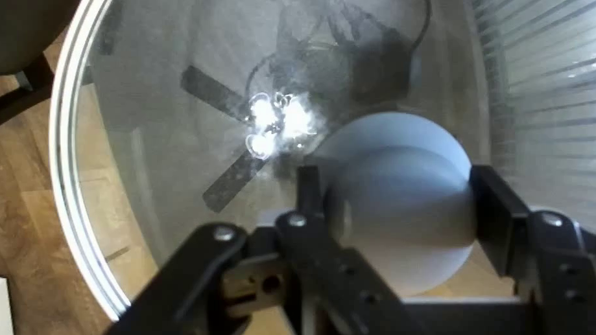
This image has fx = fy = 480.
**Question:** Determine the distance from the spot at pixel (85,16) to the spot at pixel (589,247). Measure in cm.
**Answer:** Just about 19.5 centimetres.

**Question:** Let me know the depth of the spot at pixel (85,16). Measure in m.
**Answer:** I'd estimate 0.194 metres.

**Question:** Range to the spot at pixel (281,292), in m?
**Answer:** About 0.121 metres from the camera.

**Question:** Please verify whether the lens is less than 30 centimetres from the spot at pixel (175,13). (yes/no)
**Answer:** Yes.

